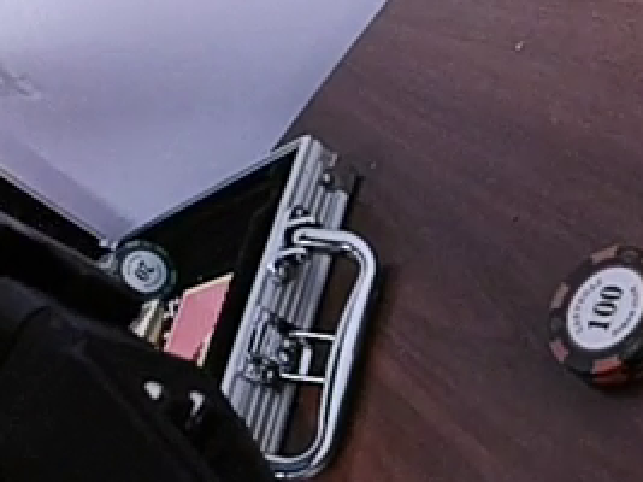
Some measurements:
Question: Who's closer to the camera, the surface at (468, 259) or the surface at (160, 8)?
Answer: the surface at (468, 259)

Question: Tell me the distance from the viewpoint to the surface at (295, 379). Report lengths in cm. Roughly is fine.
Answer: 31 centimetres

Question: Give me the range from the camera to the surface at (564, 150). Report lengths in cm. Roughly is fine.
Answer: 28 centimetres

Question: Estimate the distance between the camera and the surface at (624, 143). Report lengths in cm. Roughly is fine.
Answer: 26 centimetres

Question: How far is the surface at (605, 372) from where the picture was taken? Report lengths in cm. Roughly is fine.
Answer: 21 centimetres

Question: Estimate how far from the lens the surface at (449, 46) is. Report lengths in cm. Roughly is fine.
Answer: 38 centimetres

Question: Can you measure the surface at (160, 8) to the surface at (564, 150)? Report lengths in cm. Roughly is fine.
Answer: 30 centimetres

